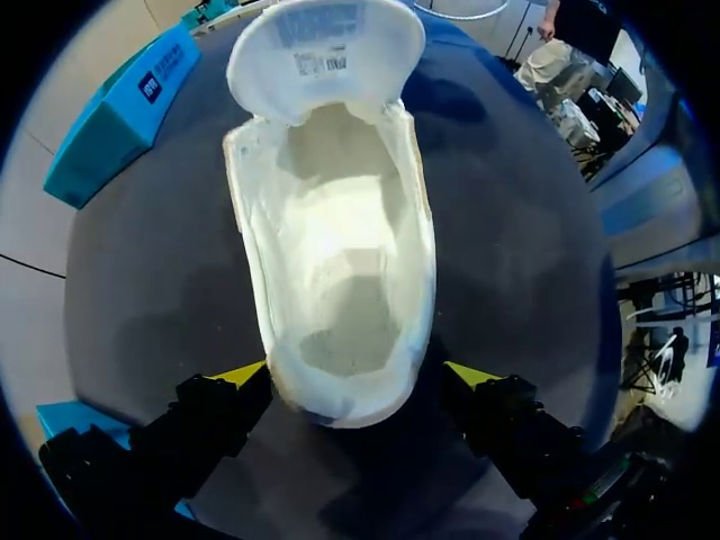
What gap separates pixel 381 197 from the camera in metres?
0.18

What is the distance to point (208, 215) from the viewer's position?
7.87 inches

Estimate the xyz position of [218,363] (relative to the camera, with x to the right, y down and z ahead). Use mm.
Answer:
(-123, 78, 174)

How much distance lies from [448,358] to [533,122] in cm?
35.3

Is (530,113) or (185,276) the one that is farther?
(530,113)

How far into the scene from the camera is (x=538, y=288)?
181 millimetres

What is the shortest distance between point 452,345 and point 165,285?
11.01 inches

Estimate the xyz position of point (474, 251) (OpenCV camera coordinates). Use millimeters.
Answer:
(101, -21, 189)

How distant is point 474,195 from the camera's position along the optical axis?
199 millimetres

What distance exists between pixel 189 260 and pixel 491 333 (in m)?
0.29

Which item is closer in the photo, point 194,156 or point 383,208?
point 383,208

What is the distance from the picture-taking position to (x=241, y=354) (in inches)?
6.93

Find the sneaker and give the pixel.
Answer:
(339, 281)

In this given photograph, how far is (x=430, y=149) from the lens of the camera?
208 millimetres

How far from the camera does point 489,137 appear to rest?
0.21 m

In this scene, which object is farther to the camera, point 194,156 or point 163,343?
point 194,156

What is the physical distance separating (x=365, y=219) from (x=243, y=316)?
127mm

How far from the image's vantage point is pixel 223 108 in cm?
23.1
